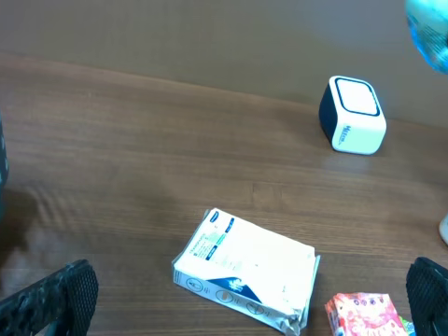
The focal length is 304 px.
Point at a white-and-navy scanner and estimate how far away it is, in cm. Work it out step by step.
Location: (355, 114)
Opposite edges: (319, 111), (385, 119)
Size in the image = sqrt((385 - 319)^2 + (119 - 111)^2) = 66 px
Actual size ≈ 11.5 cm
Distance = focal length * actual size / size in the image = 304 * 11.5 / 66 = 53.0 cm
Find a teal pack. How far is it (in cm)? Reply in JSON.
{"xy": [435, 37], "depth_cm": 32.5}
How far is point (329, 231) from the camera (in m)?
0.351
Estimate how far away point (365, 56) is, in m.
0.590
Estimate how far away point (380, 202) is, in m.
0.418
